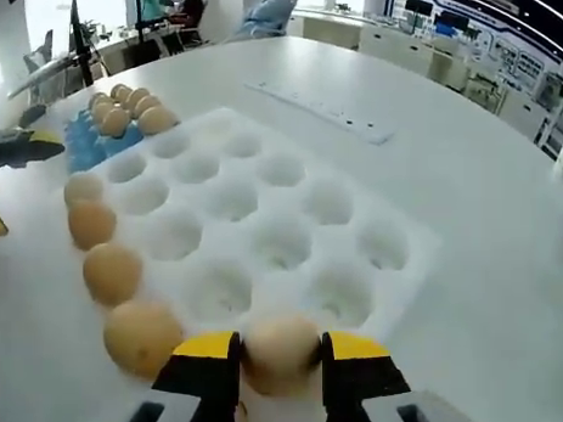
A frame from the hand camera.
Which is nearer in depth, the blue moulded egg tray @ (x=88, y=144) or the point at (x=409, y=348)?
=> the point at (x=409, y=348)
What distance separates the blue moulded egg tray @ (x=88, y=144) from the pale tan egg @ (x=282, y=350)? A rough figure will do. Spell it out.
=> three hundred forty millimetres
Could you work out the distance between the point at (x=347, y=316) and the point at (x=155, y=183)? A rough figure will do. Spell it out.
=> one hundred eighty-seven millimetres
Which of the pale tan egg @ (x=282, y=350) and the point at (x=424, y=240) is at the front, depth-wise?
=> the pale tan egg @ (x=282, y=350)
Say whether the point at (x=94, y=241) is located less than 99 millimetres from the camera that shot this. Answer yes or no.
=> no
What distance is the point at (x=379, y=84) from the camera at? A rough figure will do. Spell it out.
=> five hundred thirty-six millimetres
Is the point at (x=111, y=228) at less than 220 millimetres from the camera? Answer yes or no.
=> yes
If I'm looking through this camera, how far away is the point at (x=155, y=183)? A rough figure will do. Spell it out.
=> two hundred seven millimetres
